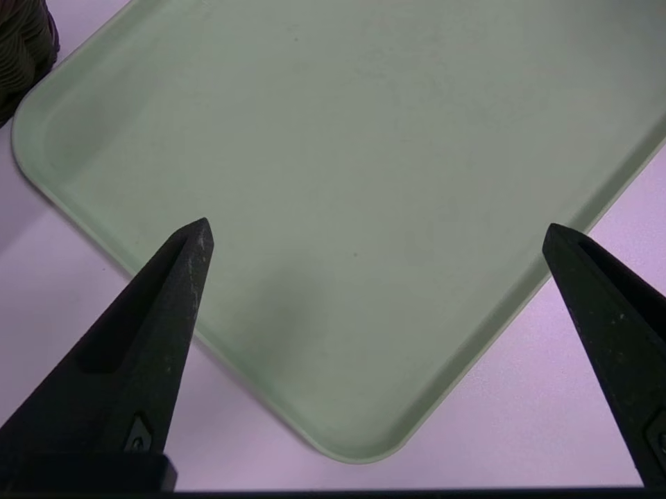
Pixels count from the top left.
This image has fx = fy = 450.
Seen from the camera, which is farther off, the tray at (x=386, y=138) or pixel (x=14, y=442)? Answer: the tray at (x=386, y=138)
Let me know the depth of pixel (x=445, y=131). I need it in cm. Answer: 25.9 cm
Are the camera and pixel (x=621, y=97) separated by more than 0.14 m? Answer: yep
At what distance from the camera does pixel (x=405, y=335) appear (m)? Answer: 0.248 m
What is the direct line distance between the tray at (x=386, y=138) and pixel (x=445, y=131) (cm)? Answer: 3.5 cm
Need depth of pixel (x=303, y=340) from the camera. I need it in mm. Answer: 245 mm
